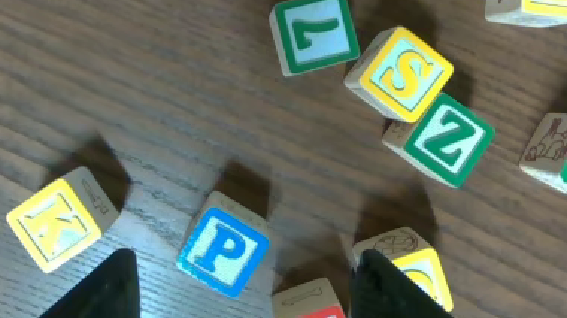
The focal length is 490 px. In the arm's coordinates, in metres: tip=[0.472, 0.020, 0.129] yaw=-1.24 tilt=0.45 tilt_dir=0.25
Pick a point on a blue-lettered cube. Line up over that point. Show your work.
Blue-lettered cube: pixel (227, 235)
Where the gripper would land: (229, 174)
Error right in the picture: about -0.001 m
Error up in the picture: about -0.021 m
Picture right, in the arm's axes = (cos(yaw), sin(yaw)) = (cos(-1.24), sin(-1.24)) = (0.325, -0.946)
Picture up, in the arm's axes = (-sin(yaw), cos(yaw)) = (0.946, 0.325)
Move = error right * picture right + error up * picture up = -0.001 * (0.325, -0.946) + (-0.021) * (0.946, 0.325) = (-0.020, -0.006) m
Goal = tip + move = (0.472, 0.020) + (-0.020, -0.006) = (0.452, 0.014) m
Distance to move = sqrt((-0.020)^2 + (-0.006)^2) = 0.021 m
Lined up to begin with (within 0.02 m)? 0.021 >= 0.02, so no
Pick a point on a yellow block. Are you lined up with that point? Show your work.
Yellow block: pixel (51, 223)
Where the gripper would land: (229, 174)
Error right in the picture: about -0.073 m
Error up in the picture: about -0.016 m
Picture right, in the arm's axes = (cos(yaw), sin(yaw)) = (cos(-1.24), sin(-1.24)) = (0.325, -0.946)
Picture up, in the arm's axes = (-sin(yaw), cos(yaw)) = (0.946, 0.325)
Move = error right * picture right + error up * picture up = -0.073 * (0.325, -0.946) + (-0.016) * (0.946, 0.325) = (-0.039, 0.064) m
Goal = tip + move = (0.472, 0.020) + (-0.039, 0.064) = (0.433, 0.084) m
Distance to move = sqrt((-0.039)^2 + 0.064^2) = 0.075 m
Lined up (within 0.02 m)? 0.075 >= 0.02, so no
